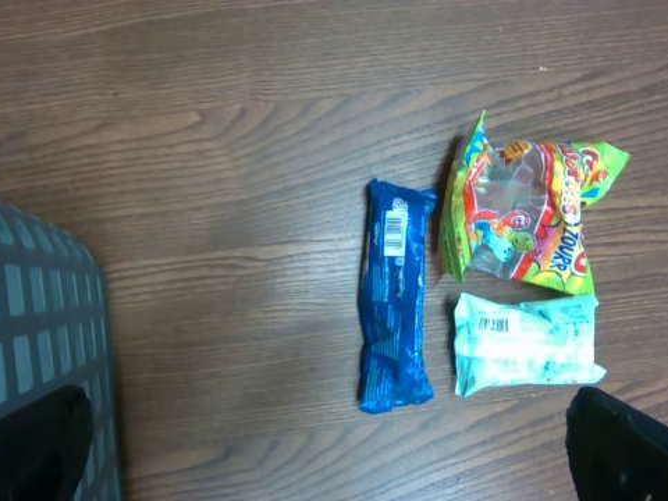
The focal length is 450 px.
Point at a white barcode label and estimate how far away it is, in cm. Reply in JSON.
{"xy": [394, 216], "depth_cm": 36.3}
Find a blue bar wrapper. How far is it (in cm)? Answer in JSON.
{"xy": [397, 387], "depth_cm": 35.4}
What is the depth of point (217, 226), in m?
0.384
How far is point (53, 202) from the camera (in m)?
0.377
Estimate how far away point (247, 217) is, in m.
0.385
